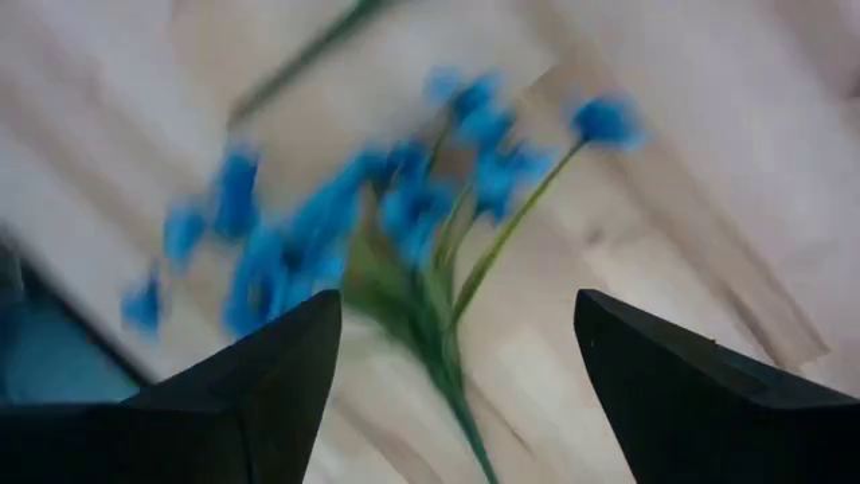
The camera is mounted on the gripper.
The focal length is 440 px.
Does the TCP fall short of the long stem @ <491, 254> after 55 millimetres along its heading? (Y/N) Y.
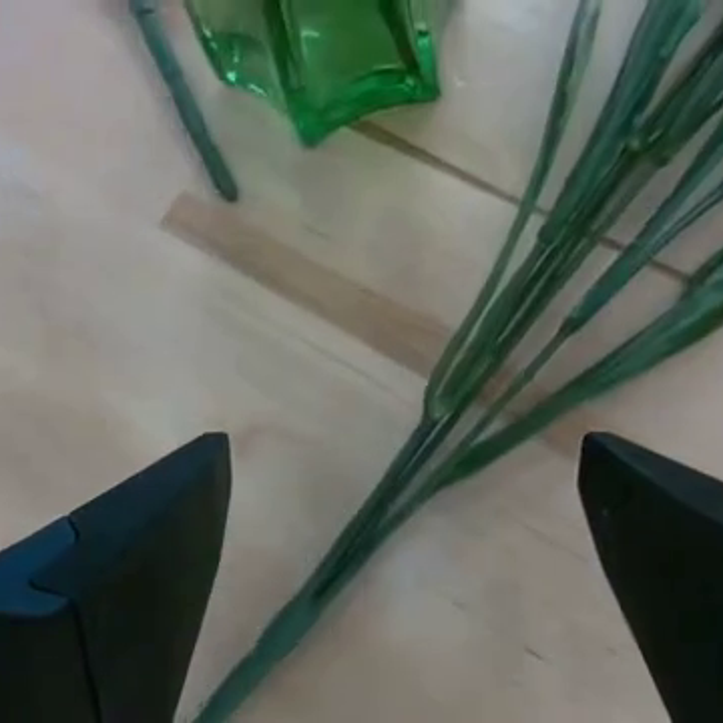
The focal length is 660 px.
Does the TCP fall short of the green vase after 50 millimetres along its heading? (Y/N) Y.
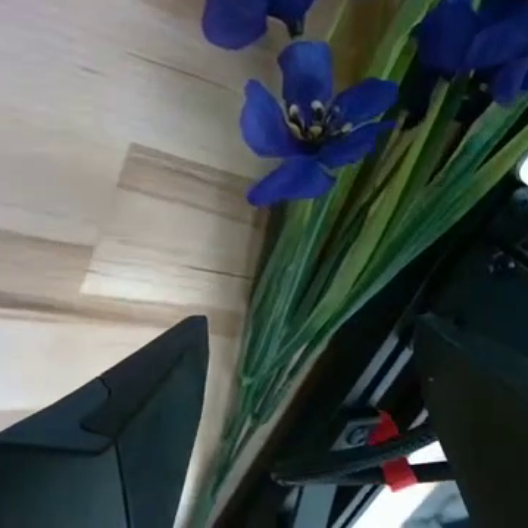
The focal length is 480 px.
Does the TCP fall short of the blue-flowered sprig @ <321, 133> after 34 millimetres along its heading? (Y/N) N.
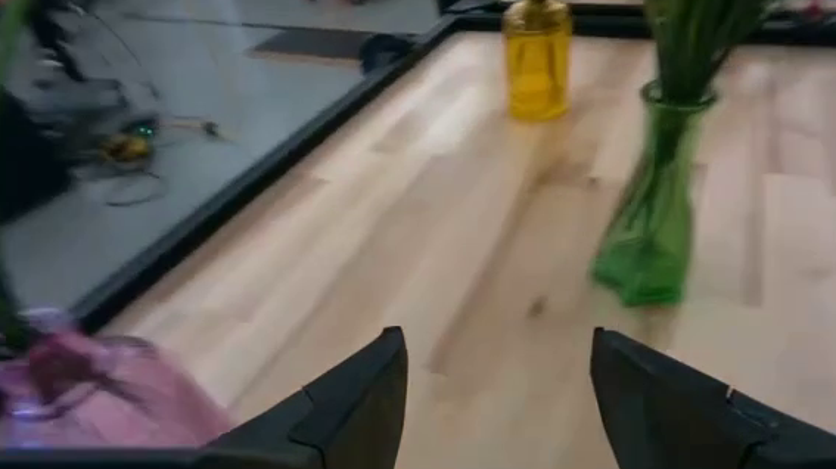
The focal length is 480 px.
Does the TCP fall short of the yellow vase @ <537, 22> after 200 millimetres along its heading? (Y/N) Y.
